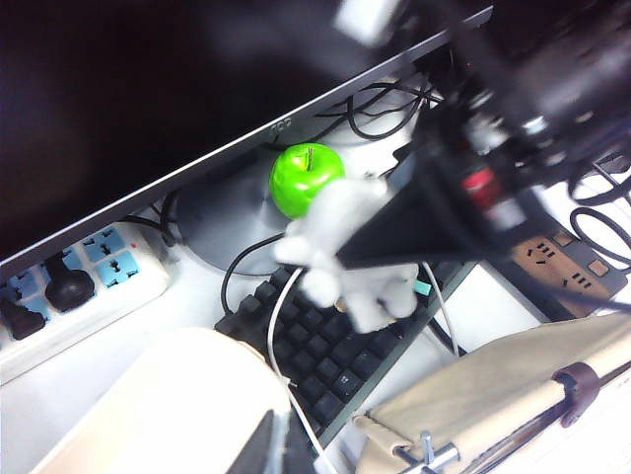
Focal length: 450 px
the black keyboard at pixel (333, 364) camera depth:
14.5 inches.
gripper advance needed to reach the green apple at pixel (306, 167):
14.3 inches.
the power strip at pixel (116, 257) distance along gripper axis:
12.2 inches.
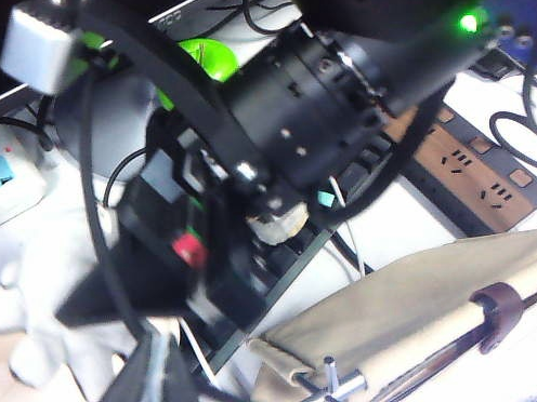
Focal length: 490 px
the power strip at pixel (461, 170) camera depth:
16.9 inches.
